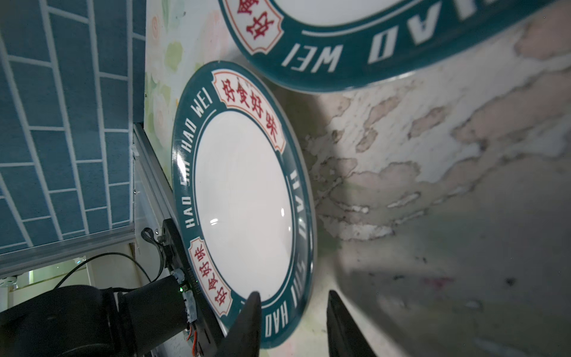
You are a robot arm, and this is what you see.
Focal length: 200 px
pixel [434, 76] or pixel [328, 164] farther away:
pixel [328, 164]
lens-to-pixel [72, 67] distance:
11.1 inches
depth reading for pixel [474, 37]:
1.8 inches
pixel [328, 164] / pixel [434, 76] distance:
1.9 inches
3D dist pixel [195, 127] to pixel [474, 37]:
6.9 inches
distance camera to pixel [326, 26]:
3.1 inches
